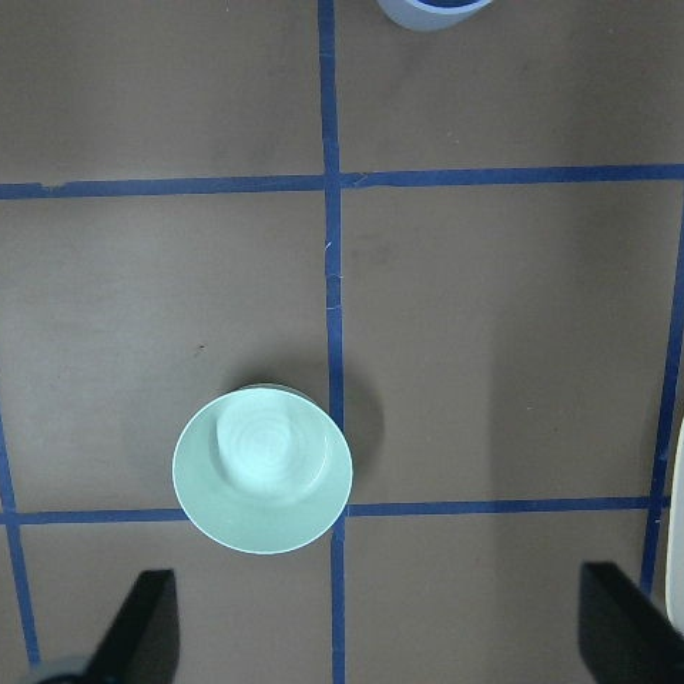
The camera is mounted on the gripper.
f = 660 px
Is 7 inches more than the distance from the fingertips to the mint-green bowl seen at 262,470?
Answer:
no
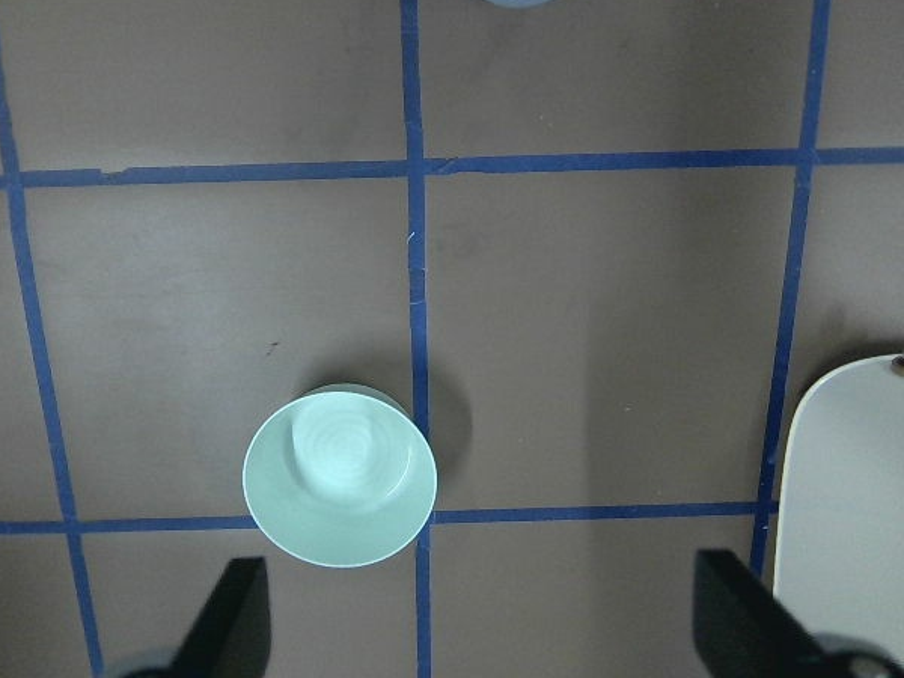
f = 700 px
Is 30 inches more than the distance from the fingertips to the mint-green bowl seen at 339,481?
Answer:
yes
